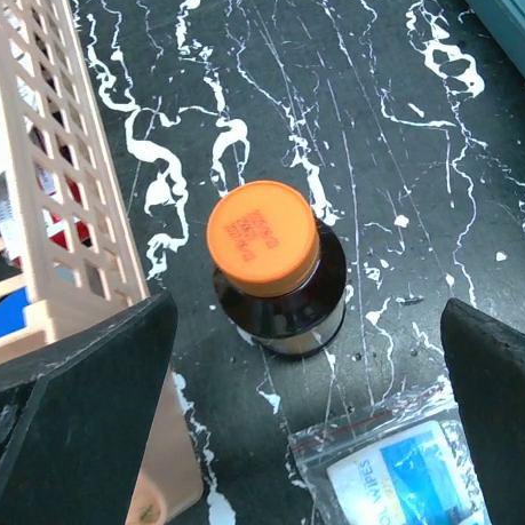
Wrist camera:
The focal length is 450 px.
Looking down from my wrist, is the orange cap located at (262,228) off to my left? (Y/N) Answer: Y.
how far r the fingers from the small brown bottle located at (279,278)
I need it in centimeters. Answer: ~4 cm.
